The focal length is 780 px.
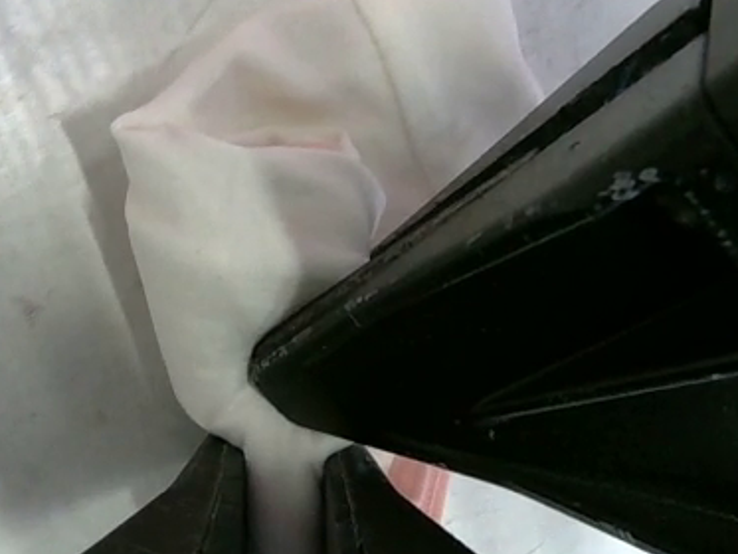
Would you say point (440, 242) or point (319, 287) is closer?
point (440, 242)

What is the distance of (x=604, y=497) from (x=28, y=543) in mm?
98

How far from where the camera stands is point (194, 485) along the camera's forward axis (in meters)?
0.104

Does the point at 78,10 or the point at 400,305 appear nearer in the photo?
the point at 400,305

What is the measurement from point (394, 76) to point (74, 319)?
6.7 centimetres

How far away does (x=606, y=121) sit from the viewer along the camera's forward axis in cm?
8.1

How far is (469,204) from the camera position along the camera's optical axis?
0.327 ft

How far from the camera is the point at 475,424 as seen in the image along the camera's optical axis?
108mm

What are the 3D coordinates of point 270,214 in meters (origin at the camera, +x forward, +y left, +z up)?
(0.115, 0.015, 0.009)

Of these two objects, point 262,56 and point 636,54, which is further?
point 262,56

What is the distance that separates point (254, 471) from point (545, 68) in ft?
0.343

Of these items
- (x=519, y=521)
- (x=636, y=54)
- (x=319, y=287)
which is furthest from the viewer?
(x=519, y=521)

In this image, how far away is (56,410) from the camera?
130 millimetres

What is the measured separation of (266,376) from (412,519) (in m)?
0.034

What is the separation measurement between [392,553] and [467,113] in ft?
0.271

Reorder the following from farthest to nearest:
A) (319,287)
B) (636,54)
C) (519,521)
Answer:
(519,521) → (319,287) → (636,54)

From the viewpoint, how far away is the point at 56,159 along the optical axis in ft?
0.400

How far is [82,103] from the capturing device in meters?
0.122

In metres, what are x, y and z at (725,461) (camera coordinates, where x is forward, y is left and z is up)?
(0.094, -0.041, -0.022)

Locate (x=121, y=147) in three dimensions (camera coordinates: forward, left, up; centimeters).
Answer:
(11.6, 3.7, 2.0)

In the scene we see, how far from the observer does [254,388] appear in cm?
12.1

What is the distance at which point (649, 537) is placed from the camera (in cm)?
10.1

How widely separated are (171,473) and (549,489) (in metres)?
0.073
